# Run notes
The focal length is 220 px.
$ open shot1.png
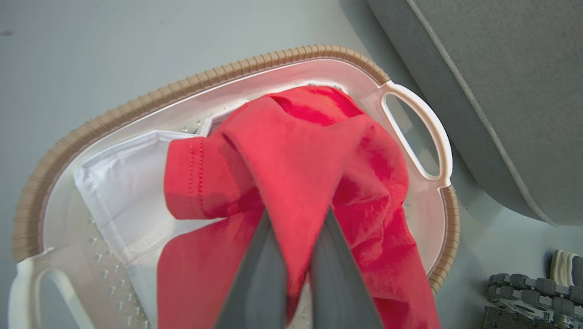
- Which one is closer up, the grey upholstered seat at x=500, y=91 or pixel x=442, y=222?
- pixel x=442, y=222
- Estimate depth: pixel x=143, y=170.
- ~0.162 m
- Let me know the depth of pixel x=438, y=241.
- ~0.215 m
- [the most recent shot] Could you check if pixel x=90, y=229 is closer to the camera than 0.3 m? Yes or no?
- yes
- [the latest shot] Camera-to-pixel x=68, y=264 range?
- ~0.122 m
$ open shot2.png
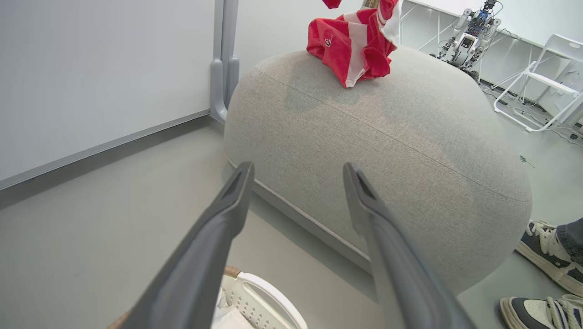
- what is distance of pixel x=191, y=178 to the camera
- ~0.589 m
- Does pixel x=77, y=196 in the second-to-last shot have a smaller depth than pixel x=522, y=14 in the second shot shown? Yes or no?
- yes
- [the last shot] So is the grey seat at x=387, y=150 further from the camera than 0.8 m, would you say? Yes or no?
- no
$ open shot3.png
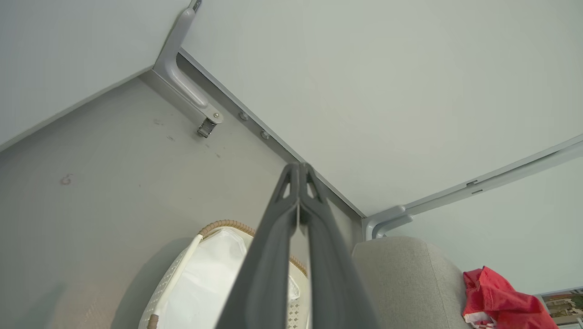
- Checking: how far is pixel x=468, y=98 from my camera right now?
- ~0.569 m
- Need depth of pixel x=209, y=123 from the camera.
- ~0.608 m
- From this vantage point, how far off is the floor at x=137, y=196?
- ~0.451 m
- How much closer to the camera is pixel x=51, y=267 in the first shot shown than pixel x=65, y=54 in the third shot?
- 0.158 m
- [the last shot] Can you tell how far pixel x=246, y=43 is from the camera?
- ~0.586 m
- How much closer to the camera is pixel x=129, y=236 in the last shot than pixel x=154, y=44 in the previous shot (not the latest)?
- 0.070 m
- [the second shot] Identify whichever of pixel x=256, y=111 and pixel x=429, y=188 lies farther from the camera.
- pixel x=256, y=111
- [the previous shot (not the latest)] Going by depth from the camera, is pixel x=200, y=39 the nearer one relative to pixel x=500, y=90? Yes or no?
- yes
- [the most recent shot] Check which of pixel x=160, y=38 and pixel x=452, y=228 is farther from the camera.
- pixel x=452, y=228
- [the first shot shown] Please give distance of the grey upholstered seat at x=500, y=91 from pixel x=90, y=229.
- ~0.456 m
